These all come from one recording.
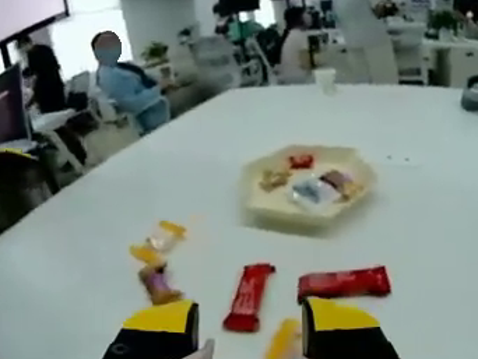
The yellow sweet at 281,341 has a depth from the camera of 234 mm.
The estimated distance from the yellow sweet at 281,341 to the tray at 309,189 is 240 mm.
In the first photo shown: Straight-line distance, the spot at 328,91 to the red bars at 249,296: 784 mm.
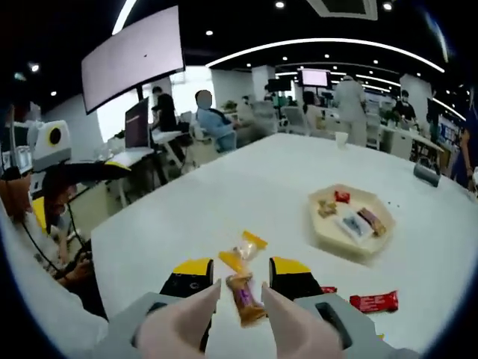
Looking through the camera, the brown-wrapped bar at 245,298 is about 167 mm away.
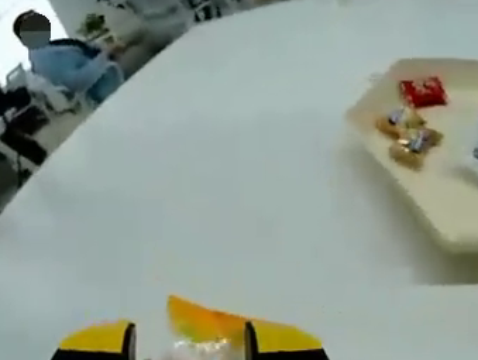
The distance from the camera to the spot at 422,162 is 178 mm.
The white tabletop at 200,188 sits 239 mm from the camera.
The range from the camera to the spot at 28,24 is 1215 mm.
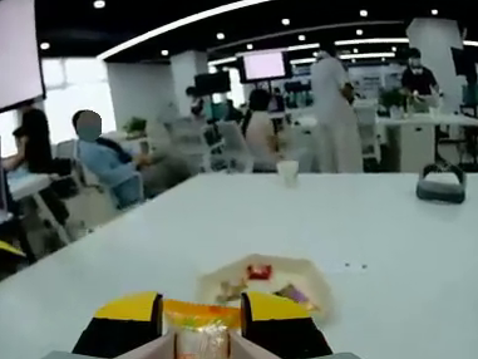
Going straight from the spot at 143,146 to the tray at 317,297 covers 3512 mm.
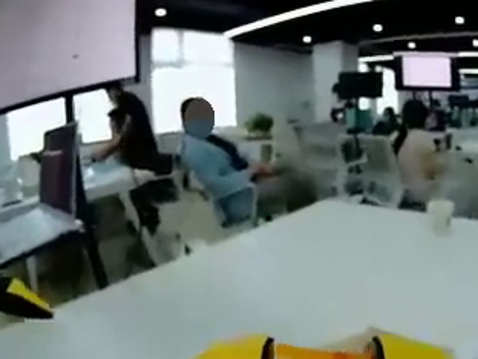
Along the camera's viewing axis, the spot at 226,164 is 1919 mm out.
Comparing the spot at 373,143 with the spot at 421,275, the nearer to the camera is the spot at 421,275.
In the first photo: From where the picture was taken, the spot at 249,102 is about 989 mm away.
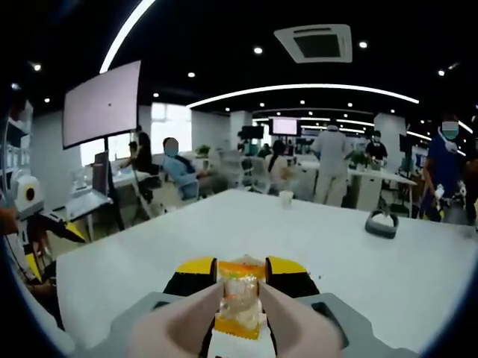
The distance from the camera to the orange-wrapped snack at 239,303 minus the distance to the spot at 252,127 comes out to -3661 mm.
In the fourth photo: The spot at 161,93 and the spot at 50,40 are 3027 mm apart.
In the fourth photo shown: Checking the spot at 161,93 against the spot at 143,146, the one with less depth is the spot at 143,146.
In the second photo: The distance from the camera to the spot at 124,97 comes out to 2708 mm.
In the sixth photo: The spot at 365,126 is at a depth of 4412 mm.
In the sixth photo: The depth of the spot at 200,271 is 80 mm.
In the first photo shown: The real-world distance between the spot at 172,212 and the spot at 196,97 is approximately 1771 mm.
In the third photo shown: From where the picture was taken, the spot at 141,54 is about 1624 mm away.
